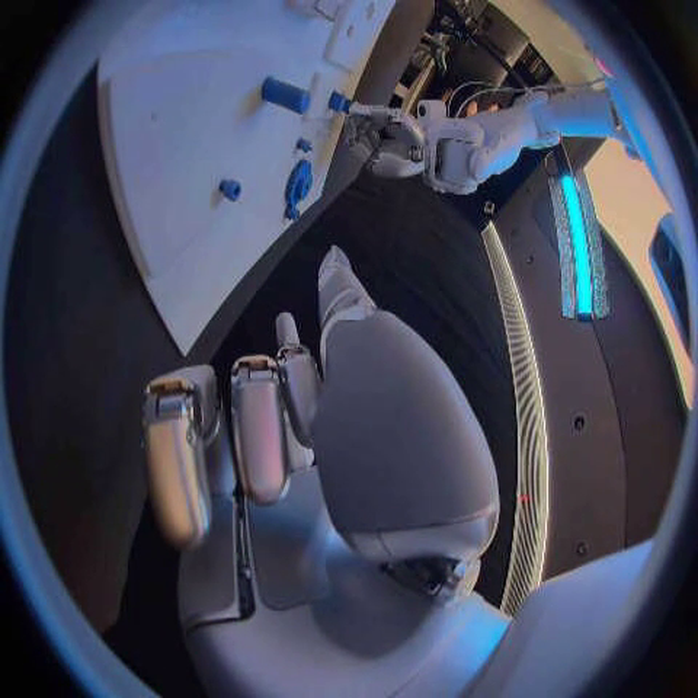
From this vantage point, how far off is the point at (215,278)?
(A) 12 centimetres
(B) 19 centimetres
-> B
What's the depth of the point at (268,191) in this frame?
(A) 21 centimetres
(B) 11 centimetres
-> A
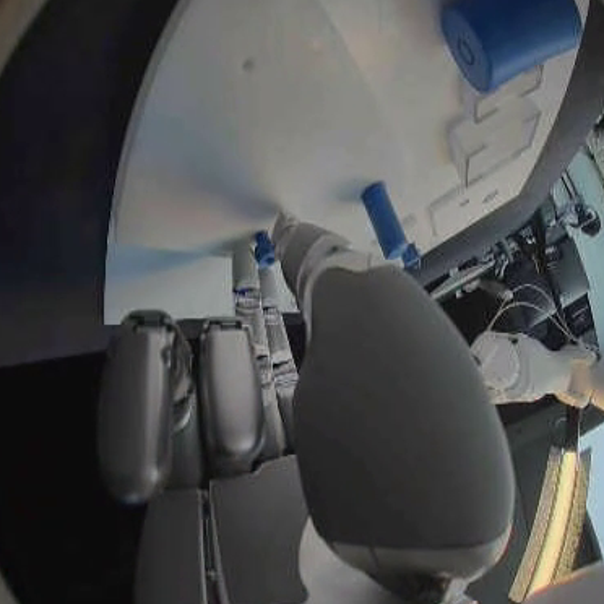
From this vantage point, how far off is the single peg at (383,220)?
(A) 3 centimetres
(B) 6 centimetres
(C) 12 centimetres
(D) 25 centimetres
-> C
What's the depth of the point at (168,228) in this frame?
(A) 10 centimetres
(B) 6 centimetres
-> A
